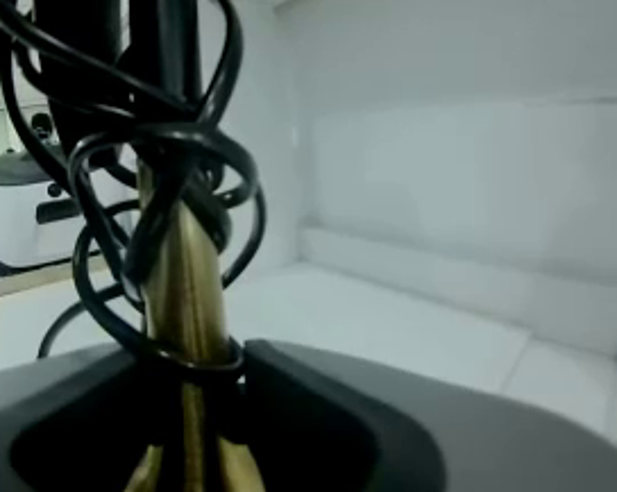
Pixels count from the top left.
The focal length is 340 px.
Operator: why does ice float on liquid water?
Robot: Ice floats because it is less dense than liquid water.
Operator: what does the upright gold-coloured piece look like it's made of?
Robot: brass-coloured metal
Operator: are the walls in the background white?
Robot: Yes, the walls in the background are white.
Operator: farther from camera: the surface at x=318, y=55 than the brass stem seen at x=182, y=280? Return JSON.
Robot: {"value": true}
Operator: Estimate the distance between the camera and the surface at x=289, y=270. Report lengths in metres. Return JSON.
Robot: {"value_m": 0.634}
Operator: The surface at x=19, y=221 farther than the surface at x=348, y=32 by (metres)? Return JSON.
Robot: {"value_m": 0.364}
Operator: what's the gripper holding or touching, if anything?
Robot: can't tell for sure from this view
